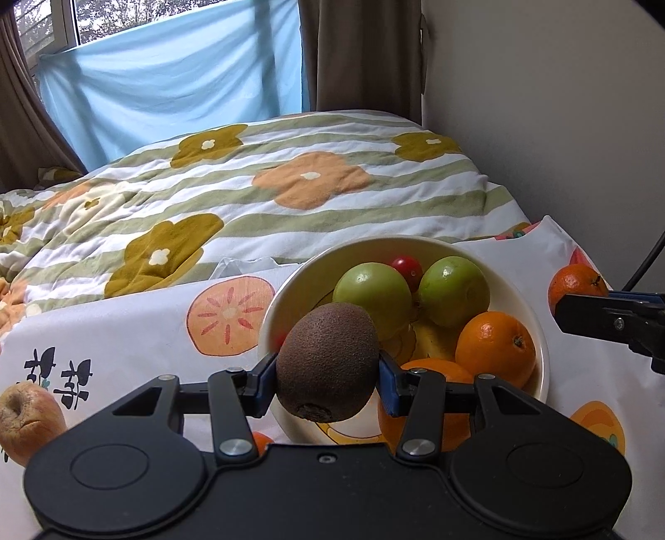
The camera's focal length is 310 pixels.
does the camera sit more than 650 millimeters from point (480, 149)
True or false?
True.
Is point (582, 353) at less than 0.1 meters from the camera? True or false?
False.
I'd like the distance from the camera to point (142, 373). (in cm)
22 centimeters.
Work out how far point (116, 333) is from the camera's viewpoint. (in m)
0.24 meters.
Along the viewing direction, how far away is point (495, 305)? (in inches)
9 inches.
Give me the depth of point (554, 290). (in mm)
127 millimeters.
